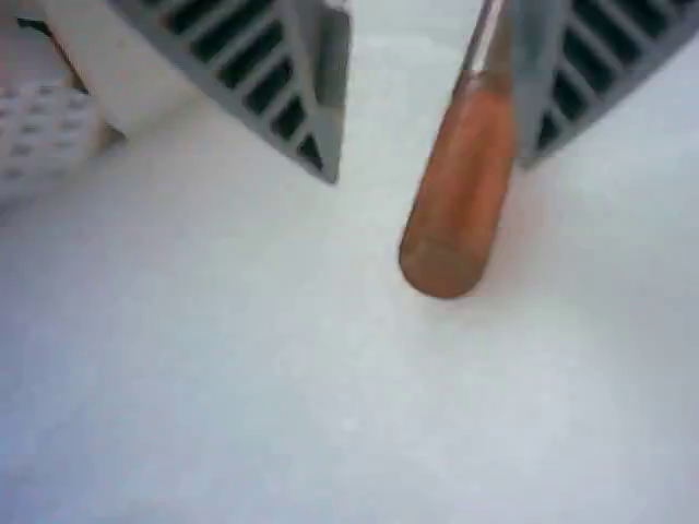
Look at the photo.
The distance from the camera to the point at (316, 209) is 6.8in.
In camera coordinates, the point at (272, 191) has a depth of 6.6in.
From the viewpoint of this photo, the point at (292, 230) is 6.8in away.
